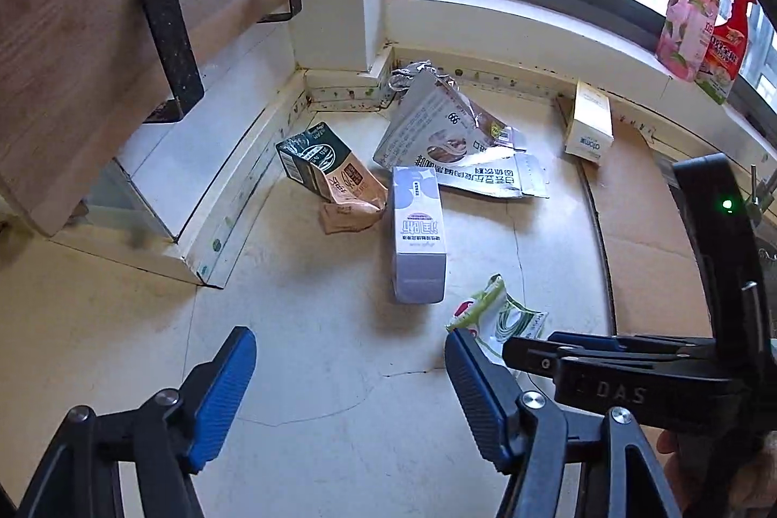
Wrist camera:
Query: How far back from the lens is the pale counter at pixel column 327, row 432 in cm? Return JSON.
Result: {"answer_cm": 19}
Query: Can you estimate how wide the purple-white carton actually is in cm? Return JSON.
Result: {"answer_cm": 4}
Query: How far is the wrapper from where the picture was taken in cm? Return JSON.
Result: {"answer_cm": 22}
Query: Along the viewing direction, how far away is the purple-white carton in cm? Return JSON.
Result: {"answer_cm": 23}
